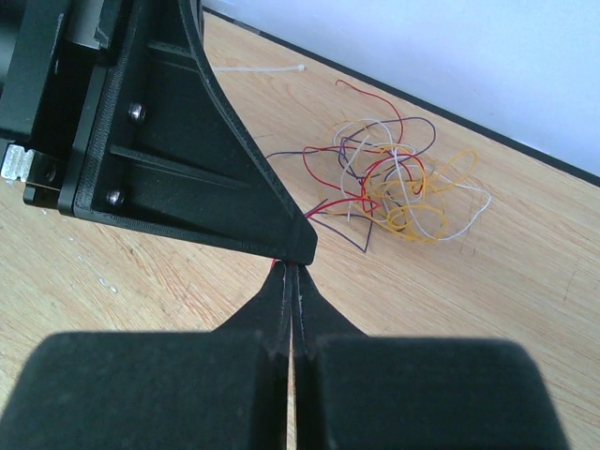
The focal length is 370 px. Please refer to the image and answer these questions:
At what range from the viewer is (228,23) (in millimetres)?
579

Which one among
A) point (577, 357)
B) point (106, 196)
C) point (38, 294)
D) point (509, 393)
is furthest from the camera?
point (38, 294)

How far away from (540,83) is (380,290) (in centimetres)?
30.7

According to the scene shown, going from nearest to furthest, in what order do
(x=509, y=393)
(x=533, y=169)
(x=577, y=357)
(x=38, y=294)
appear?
1. (x=509, y=393)
2. (x=577, y=357)
3. (x=38, y=294)
4. (x=533, y=169)

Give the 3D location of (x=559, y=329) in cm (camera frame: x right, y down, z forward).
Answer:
(23.1, 9.2, 32.7)

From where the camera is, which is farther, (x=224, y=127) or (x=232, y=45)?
(x=232, y=45)

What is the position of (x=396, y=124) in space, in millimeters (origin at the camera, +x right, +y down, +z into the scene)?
(118, -130, 461)

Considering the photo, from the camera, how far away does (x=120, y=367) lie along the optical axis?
1.25 inches

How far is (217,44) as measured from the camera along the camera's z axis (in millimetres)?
549

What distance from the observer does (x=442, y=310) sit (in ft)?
1.104

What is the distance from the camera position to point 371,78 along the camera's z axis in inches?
21.28

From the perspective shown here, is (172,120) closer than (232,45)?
Yes

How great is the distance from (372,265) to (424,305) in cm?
5.9

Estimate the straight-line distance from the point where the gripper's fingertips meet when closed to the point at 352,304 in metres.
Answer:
0.205

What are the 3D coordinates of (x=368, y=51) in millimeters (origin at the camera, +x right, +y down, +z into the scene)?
(95, -251, 521)

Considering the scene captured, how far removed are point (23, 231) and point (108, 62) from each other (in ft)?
1.170

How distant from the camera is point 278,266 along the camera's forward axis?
0.137 meters

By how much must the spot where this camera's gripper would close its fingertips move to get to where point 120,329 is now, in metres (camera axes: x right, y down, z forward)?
(-0.157, 0.073, 0.177)

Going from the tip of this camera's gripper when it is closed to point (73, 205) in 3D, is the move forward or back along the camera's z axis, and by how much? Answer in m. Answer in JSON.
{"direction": "back", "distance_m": 0.037}

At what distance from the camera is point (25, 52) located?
10.1 centimetres

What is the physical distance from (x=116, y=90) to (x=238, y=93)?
1.325 feet

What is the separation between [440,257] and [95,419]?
1.212 feet

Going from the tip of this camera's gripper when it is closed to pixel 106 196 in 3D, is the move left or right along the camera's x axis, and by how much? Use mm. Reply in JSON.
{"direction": "left", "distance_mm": 58}

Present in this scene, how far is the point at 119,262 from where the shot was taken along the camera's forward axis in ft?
1.183

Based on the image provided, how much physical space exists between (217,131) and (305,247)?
0.053 m

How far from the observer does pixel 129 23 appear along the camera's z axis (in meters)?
0.113

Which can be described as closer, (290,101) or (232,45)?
(290,101)
